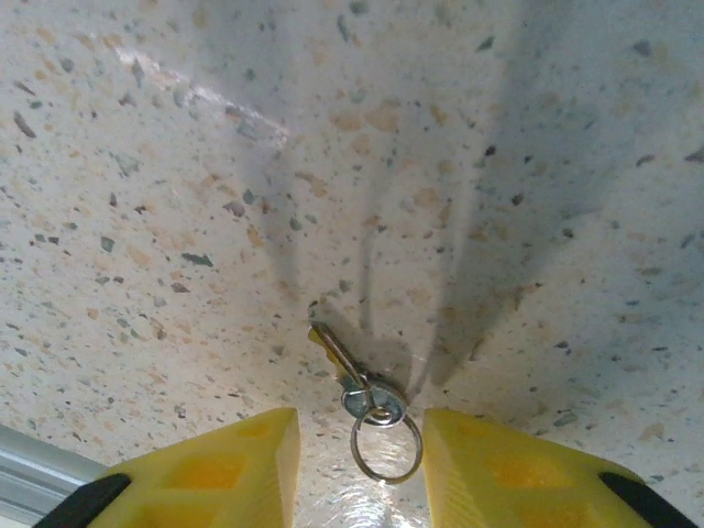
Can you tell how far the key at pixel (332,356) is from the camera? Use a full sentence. Looking through the camera, the key at pixel (332,356) is about 8.5 centimeters away.
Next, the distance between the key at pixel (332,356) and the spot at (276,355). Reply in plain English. Straight-line distance, the key at pixel (332,356) to the spot at (276,355): 1.3 centimeters.
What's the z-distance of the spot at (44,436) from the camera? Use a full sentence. Along the camera's viewing axis, the spot at (44,436) is 13.0 centimeters out.
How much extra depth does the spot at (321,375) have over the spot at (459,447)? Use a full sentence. Compared with the spot at (459,447), the spot at (321,375) is farther from the lens by 2.0 centimeters.
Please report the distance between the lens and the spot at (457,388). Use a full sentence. Relative to the camera, the spot at (457,388) sits at a depth of 8.7 centimeters.
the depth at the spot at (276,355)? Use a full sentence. The camera sees the spot at (276,355) at a depth of 9.1 centimeters.
